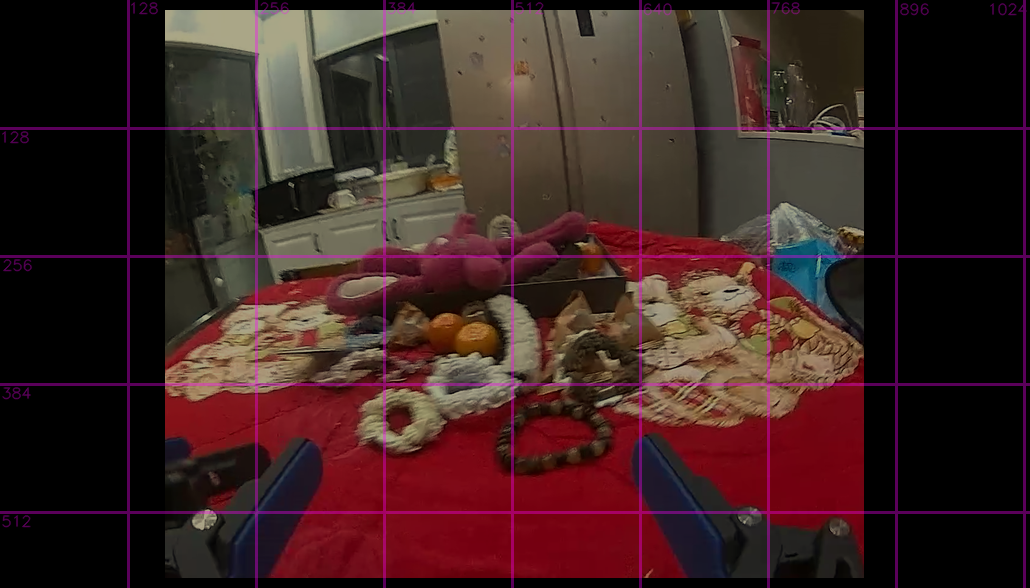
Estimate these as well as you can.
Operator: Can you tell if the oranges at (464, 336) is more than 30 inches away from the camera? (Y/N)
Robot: N
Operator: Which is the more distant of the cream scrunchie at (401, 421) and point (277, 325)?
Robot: Point (277, 325)
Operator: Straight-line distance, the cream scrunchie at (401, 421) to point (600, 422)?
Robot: 5.8 inches
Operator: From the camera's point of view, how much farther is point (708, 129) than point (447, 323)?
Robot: 32.1 inches
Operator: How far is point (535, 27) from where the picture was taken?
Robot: 43.6 inches
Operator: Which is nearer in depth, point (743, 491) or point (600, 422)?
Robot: Point (743, 491)
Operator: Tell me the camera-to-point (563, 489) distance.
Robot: 7.6 inches
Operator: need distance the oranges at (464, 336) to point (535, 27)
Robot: 50.3 inches
